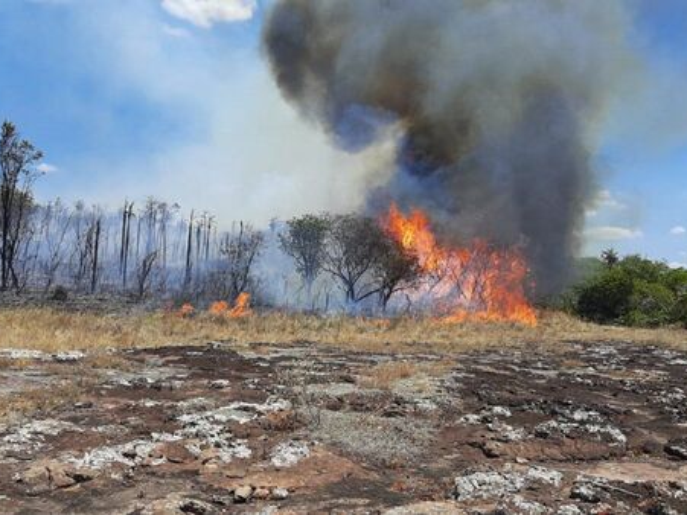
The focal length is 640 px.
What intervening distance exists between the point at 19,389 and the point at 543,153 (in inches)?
1185

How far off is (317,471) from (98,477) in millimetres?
2381

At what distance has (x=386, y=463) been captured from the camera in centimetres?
780

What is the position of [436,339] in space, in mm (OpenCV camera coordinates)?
(3569, 3132, 24627)

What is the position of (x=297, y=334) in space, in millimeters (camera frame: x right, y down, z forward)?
(-1718, 2891, 24011)

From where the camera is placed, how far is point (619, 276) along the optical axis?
138ft

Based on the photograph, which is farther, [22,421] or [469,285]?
[469,285]

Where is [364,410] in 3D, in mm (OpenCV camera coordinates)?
(347, 2493, 10420)

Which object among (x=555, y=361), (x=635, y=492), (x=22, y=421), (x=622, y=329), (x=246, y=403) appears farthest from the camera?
(x=622, y=329)

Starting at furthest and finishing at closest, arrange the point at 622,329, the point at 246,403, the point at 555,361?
the point at 622,329 → the point at 555,361 → the point at 246,403

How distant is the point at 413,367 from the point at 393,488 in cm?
798

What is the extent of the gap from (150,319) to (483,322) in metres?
15.9

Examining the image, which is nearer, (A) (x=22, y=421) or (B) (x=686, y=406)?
(A) (x=22, y=421)

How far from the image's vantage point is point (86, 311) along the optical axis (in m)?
31.2

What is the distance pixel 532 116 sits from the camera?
115 ft

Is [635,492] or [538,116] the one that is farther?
[538,116]

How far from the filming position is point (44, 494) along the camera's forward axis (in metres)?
6.24

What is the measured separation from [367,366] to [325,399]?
182 inches

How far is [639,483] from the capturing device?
7145 millimetres

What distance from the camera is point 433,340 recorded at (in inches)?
940

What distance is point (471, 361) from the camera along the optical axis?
17.6m

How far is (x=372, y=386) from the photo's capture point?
12.6m

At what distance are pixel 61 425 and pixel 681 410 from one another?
1035cm
